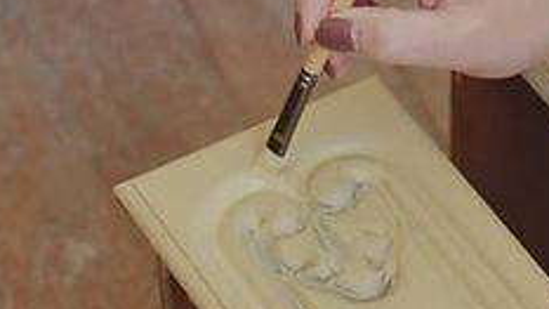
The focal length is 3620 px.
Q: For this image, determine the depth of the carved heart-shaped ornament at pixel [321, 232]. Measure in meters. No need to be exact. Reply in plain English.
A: Measured from the camera, the carved heart-shaped ornament at pixel [321, 232] is 1.32 meters away.
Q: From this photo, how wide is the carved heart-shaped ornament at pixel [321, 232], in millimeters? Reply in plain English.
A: The breadth of the carved heart-shaped ornament at pixel [321, 232] is about 62 millimeters.
